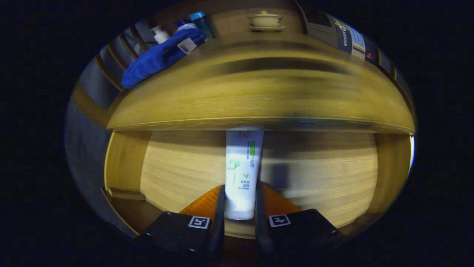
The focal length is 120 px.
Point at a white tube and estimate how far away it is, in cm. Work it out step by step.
Location: (242, 174)
Opposite edges: (225, 174), (259, 175)
Size in the image = sqrt((259 - 225)^2 + (175 - 174)^2) = 34 px
True size: about 3.6 cm
Depth = focal length * true size / size in the image = 120 * 3.6 / 34 = 12.7 cm
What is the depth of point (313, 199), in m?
0.140
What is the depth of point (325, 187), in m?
0.142
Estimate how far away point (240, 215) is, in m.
0.109
